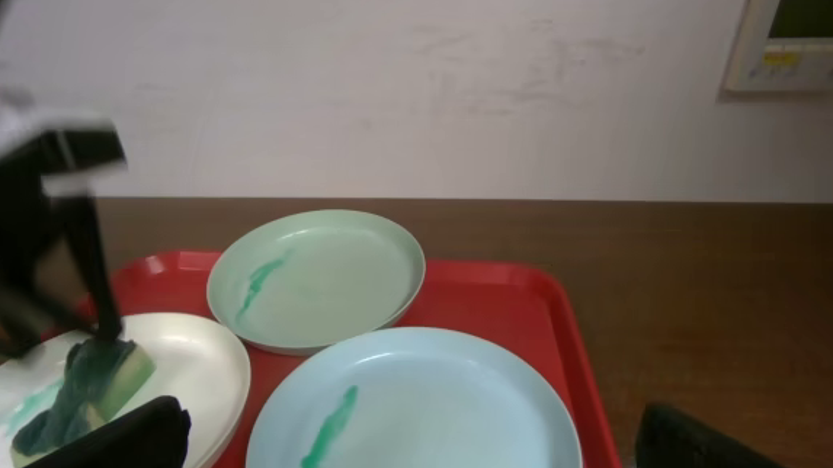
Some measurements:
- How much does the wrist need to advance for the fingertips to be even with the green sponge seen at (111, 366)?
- 17.4 cm
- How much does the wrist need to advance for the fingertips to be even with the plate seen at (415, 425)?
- 15.2 cm
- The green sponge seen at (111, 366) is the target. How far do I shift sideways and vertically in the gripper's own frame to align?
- 19.6 cm to the left / 12.6 cm down
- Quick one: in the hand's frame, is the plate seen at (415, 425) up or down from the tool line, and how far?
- 15.2 cm down
